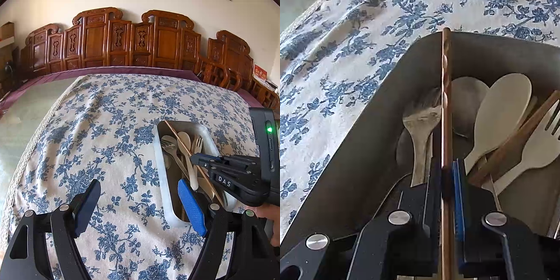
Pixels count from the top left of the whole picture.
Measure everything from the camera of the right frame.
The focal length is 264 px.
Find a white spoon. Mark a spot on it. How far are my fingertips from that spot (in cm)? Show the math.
Where the fingertips would meet: at (448, 175), depth ≈ 12.9 cm
White spoon: at (504, 105), depth ≈ 17.5 cm
Forward = object depth - fingertip depth = 17.5 - 12.9 = 4.6 cm
Right of the fingertips ≈ 3.8 cm
Down from the fingertips ≈ -3.5 cm
Straight-line distance = √(forward² + right² + down²) = √(4.6² + 3.8² + (-3.5)²) = 6.9 cm
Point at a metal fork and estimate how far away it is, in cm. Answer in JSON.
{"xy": [423, 122], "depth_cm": 16.5}
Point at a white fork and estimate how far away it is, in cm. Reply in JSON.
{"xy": [551, 130], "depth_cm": 16.4}
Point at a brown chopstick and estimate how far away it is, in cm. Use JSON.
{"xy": [517, 141], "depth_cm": 16.3}
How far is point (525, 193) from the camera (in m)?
0.154
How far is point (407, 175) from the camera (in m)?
0.178
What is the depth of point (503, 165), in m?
0.158
